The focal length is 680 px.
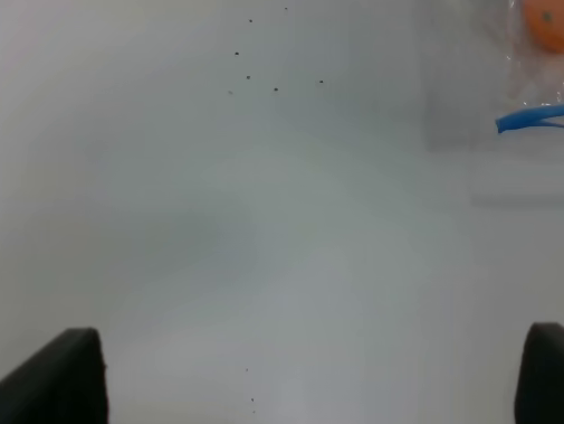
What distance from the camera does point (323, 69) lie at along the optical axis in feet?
1.713

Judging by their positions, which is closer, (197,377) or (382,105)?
(197,377)

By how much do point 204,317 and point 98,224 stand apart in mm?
104

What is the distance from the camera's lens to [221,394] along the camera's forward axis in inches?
15.12

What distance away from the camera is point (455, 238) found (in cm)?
42.9

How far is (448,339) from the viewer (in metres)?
0.392

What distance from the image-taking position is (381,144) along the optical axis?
480 mm

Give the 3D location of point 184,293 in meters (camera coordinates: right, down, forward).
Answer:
(-0.060, 0.050, 0.420)

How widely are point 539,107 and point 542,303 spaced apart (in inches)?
6.14

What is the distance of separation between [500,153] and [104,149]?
0.918 ft

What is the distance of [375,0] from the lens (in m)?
0.559

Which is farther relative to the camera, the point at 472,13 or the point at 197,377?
the point at 472,13

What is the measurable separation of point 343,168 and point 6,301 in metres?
0.234

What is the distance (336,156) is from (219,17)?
17.1 centimetres

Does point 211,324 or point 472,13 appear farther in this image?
point 472,13

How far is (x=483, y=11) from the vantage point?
21.50 inches

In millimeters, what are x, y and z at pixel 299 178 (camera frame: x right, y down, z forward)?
(12, -23, 467)

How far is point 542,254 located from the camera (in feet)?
1.370

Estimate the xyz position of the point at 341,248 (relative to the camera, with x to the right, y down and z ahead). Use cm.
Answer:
(3.8, 2.3, 43.1)

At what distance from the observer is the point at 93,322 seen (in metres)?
0.414

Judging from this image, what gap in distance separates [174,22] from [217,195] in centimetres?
17.6
